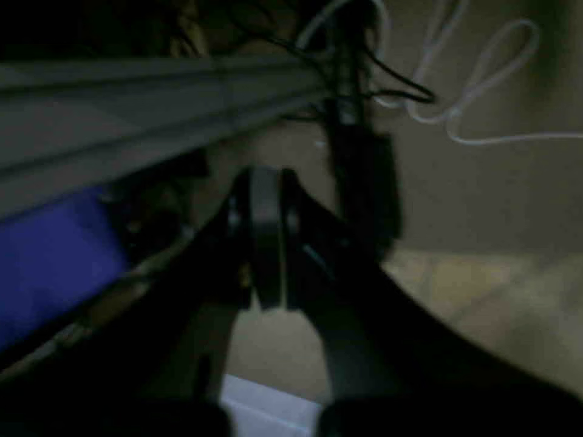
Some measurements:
<question>Determine whether the surface at (334,201) is located at a distance greater than 30 cm from the camera.</question>
<answer>yep</answer>
<question>Find the grey rail and give the pixel.</question>
<answer>(71,133)</answer>
